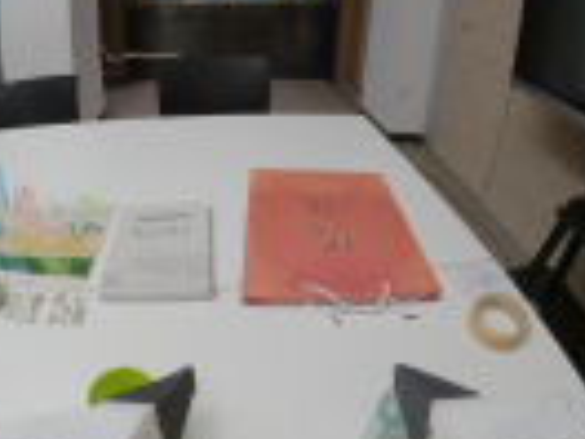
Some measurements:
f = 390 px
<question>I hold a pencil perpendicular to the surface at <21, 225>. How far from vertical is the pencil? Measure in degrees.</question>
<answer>30°</answer>
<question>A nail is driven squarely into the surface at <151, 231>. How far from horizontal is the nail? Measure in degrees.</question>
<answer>89°</answer>
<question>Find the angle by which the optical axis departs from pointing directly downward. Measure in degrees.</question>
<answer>56°</answer>
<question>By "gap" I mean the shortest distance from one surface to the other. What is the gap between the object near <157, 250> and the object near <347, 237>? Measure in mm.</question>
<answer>48mm</answer>
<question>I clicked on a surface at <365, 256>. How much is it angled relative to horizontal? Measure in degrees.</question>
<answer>0°</answer>
